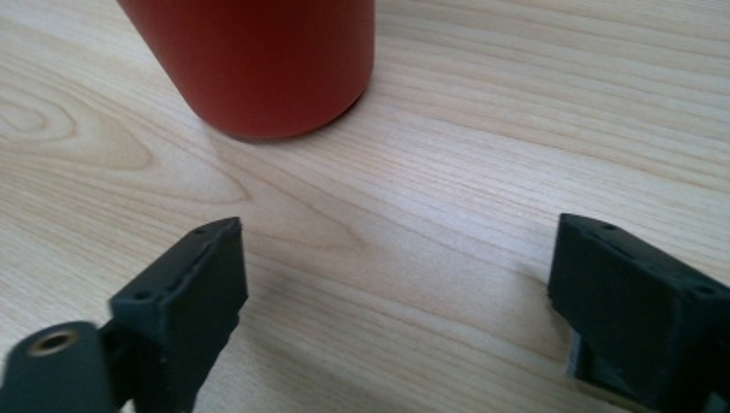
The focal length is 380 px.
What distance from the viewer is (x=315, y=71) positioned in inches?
4.20

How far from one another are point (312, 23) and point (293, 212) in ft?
0.176

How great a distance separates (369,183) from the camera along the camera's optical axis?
12.0 cm

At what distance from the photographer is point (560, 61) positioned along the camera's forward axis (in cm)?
14.3

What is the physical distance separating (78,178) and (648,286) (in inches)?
6.31

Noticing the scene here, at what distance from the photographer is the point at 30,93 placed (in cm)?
14.9

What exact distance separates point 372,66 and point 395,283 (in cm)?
7.7

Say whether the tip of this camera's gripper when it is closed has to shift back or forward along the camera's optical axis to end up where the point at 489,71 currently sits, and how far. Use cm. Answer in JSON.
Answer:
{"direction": "forward", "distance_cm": 3.0}

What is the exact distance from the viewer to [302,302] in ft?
0.337

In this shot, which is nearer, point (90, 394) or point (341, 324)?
point (90, 394)

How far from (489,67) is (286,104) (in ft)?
0.265

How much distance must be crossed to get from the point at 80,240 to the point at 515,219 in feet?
0.438

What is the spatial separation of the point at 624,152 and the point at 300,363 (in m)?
0.119

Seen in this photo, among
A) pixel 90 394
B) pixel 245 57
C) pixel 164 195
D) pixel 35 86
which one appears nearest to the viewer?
pixel 90 394

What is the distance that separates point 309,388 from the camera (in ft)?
0.303

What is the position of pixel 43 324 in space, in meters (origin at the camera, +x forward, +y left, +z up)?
(0.103, 0.089, -0.033)

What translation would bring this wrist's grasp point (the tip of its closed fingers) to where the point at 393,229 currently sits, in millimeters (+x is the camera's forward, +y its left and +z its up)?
(-1, 0, 0)

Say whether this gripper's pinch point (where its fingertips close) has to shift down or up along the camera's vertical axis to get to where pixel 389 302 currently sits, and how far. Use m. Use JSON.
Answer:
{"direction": "down", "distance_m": 0.019}

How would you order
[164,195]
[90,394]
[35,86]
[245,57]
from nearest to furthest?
[90,394], [245,57], [164,195], [35,86]

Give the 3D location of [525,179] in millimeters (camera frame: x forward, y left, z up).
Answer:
(118, -51, 8)

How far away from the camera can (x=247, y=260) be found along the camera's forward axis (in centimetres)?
11.0

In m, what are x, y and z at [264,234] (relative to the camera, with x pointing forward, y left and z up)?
(0.113, 0.030, -0.009)

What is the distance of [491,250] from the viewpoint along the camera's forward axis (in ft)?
0.352

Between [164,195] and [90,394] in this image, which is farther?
[164,195]

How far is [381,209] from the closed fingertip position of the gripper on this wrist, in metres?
0.007

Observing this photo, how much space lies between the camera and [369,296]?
0.102 meters

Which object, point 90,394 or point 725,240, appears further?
point 725,240
